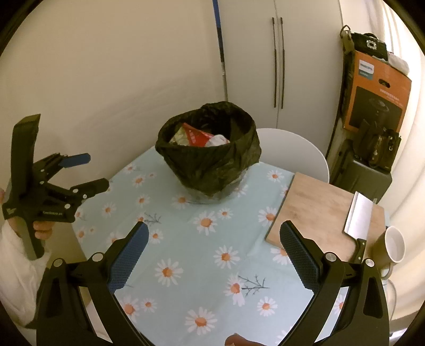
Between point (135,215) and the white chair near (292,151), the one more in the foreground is point (135,215).
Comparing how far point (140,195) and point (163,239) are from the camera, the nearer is point (163,239).
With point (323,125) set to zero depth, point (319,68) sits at -262 mm.
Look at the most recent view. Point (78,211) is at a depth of 455 mm.
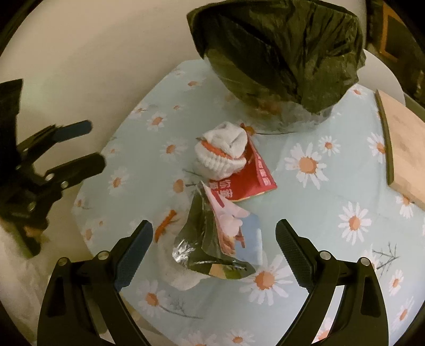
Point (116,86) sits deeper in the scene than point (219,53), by 210 mm.
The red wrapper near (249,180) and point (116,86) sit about 438 mm from each other.
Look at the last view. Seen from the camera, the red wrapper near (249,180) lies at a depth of 194 mm.
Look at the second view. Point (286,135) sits 222 mm from the camera.
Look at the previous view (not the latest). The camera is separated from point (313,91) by 934 mm.
